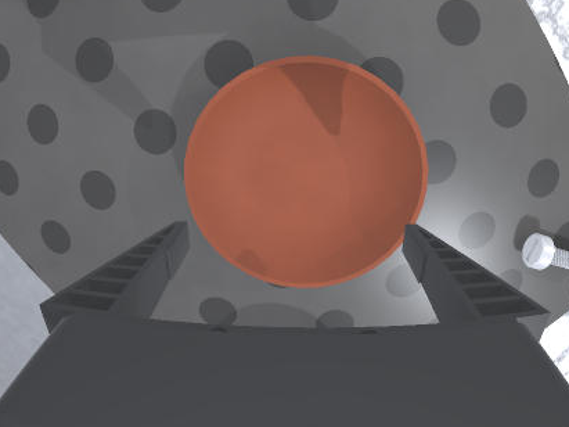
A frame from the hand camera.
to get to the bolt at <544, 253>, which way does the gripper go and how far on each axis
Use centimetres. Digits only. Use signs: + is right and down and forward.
[15.7, 3.2, 3.9]

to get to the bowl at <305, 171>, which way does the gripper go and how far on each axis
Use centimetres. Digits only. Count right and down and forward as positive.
[0.5, -1.3, 5.6]

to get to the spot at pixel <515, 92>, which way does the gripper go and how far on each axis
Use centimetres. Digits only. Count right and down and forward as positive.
[12.7, -6.2, 5.7]

